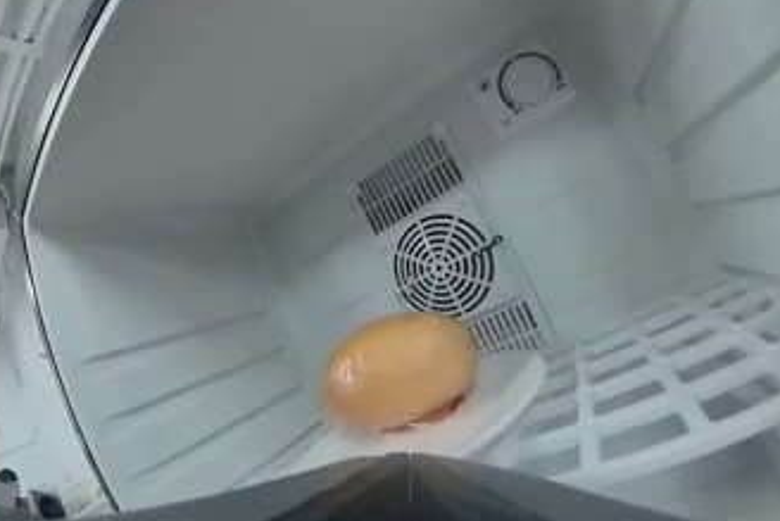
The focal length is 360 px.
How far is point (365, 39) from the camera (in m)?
0.190
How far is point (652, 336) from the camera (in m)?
0.169
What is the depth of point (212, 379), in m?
0.255
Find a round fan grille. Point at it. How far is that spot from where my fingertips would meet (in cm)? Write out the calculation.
Where the fingertips would meet: at (392, 446), depth ≈ 10.7 cm
Round fan grille: at (441, 262), depth ≈ 27.8 cm
Forward = object depth − fingertip depth = 27.8 − 10.7 = 17.1 cm
Right of the fingertips ≈ 2.7 cm
Down from the fingertips ≈ -6.4 cm
Total distance = √(forward² + right² + down²) = √(17.1² + 2.7² + (-6.4)²) = 18.5 cm
